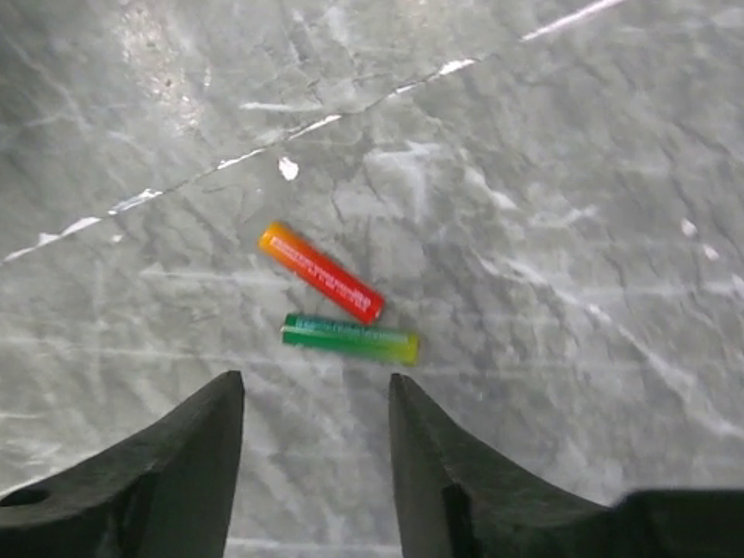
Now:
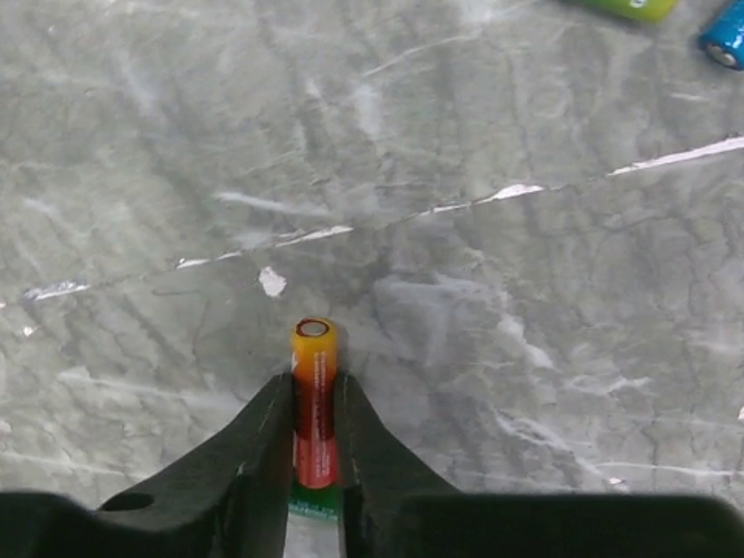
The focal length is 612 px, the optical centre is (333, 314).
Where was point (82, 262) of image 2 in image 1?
[153, 175]
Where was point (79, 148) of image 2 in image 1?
[145, 87]
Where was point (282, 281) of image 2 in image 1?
[296, 166]
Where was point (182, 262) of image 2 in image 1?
[222, 163]
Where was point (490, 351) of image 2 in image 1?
[463, 200]
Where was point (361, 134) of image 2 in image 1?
[336, 42]
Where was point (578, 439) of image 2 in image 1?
[553, 272]
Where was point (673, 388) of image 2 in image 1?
[619, 212]
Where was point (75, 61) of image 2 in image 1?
[139, 26]
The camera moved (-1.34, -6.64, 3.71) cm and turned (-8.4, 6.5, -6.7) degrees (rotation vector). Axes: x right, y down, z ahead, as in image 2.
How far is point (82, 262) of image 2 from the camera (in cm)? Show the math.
Match in image 1: (153, 175)
Lens distortion: small
Without the rotation = (153, 175) rotated by (8.4, -6.5, 6.7) degrees = (88, 42)
Parallax in y = 42 - 262 = -220 px
Pixels from centre = 42 - 314 = -272 px
Depth = (focal length * move down - pixels from centre * move ahead) / parallax = (612 * (-6.64) - (-272) * 3.71) / (-220) = (-4063.68 - (-1009.12)) / (-220) = -3054.56 / (-220) = 13.9 cm
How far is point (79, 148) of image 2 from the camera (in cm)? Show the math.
Match in image 1: (145, 87)
Lens distortion: small
Without the rotation = (145, 87) rotated by (8.4, -6.5, 6.7) degrees = (86, -62)
Parallax in y = -62 - 148 = -210 px
Pixels from centre = -62 - 314 = -376 px
Depth = (focal length * move down - pixels from centre * move ahead) / parallax = (612 * (-6.64) - (-376) * 3.71) / (-210) = (-4063.68 - (-1394.96)) / (-210) = -2668.72 / (-210) = 12.7 cm
